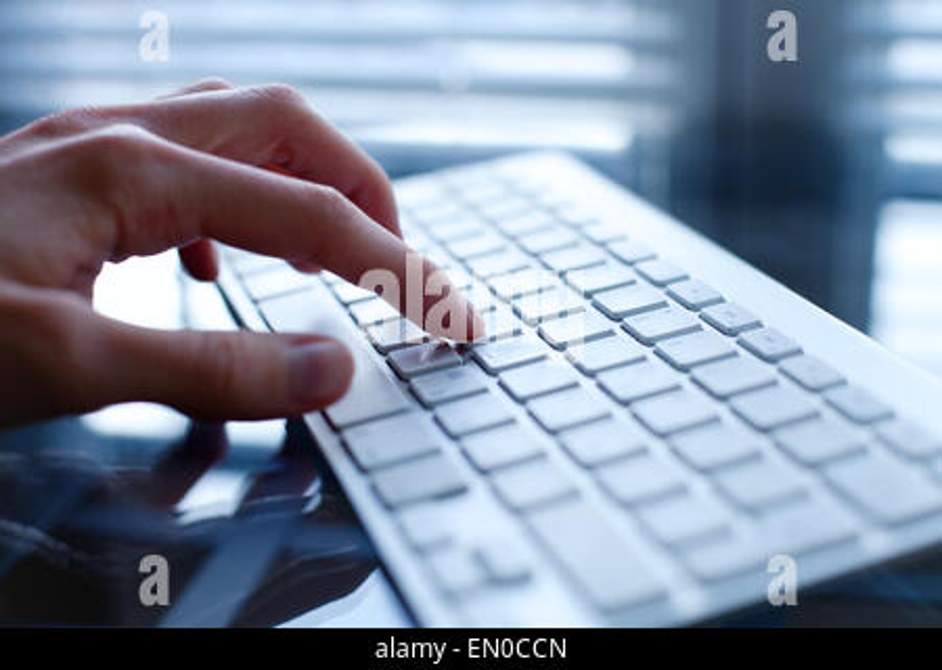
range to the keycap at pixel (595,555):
31.2 cm
